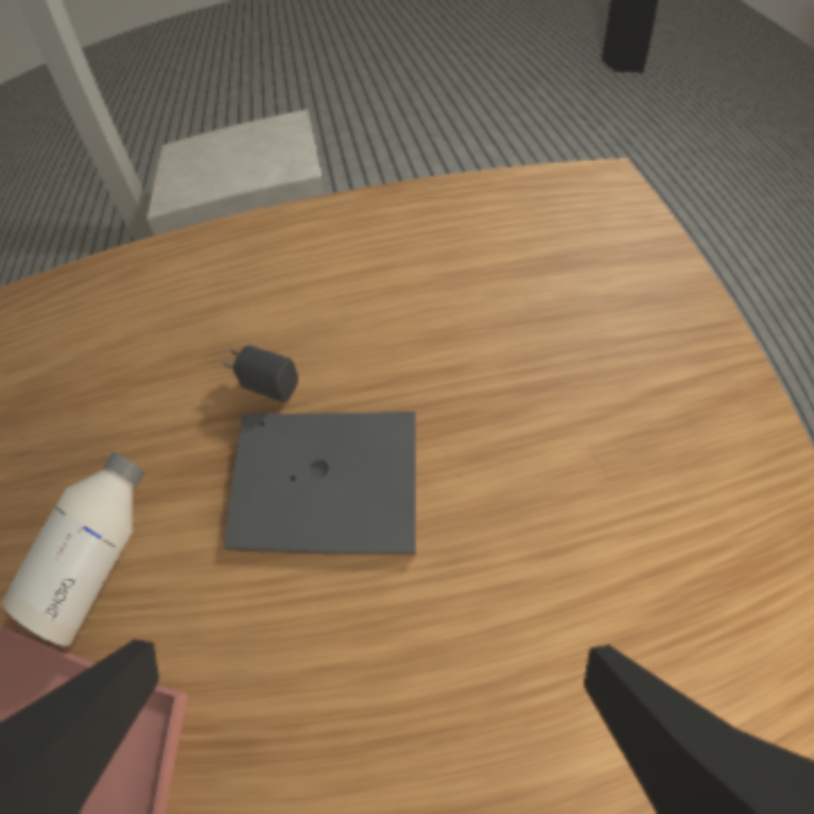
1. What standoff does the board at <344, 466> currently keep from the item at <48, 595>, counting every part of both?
0.067 m.
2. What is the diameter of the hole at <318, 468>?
0.014 m.
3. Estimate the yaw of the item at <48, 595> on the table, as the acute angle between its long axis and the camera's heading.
26 degrees.
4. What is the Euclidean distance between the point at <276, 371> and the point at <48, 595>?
0.230 m.
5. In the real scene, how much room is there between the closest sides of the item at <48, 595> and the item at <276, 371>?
0.102 m.
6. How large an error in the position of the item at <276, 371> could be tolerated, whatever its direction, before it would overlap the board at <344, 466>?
0.011 m.
